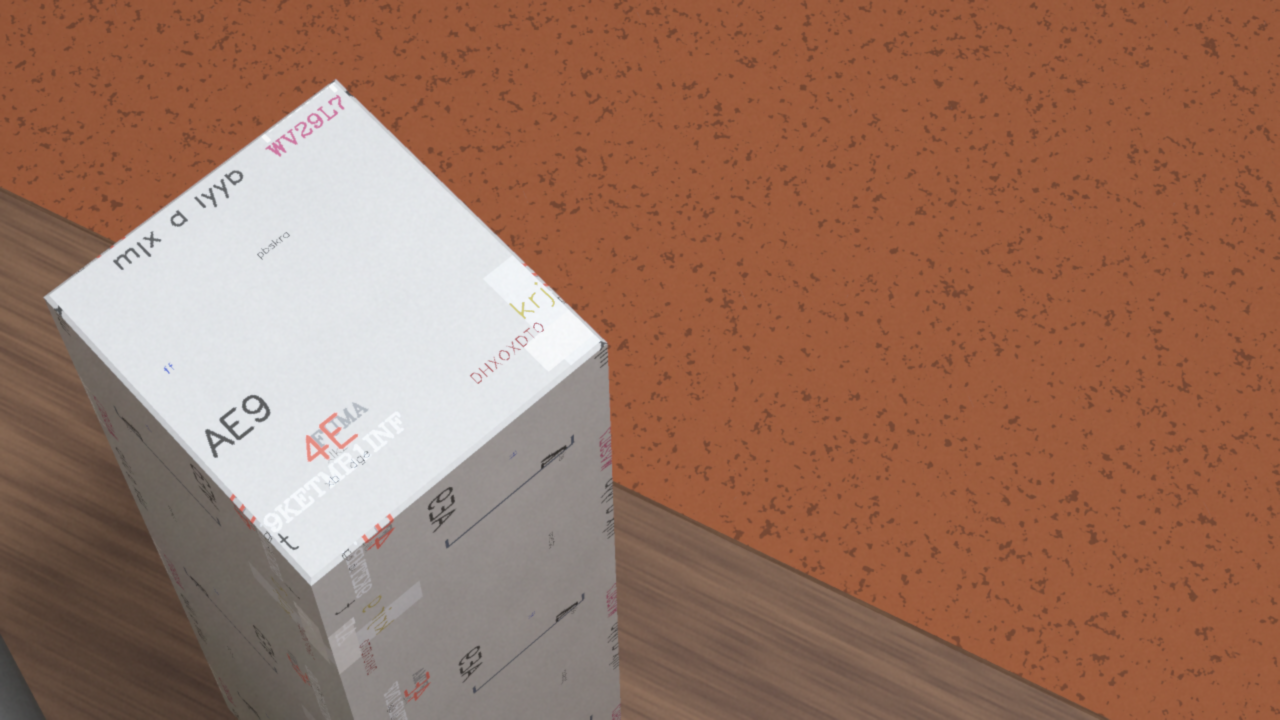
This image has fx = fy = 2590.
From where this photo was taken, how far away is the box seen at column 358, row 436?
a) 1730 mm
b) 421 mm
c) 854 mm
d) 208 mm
b

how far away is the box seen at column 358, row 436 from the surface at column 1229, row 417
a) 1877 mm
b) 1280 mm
b

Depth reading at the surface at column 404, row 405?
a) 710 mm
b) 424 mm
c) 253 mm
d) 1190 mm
b

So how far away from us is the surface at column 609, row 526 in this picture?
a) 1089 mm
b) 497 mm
b

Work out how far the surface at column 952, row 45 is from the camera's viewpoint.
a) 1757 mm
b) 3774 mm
a

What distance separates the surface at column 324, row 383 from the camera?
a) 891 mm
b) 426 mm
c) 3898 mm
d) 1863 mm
b

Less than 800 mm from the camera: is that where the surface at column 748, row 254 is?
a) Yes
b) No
b

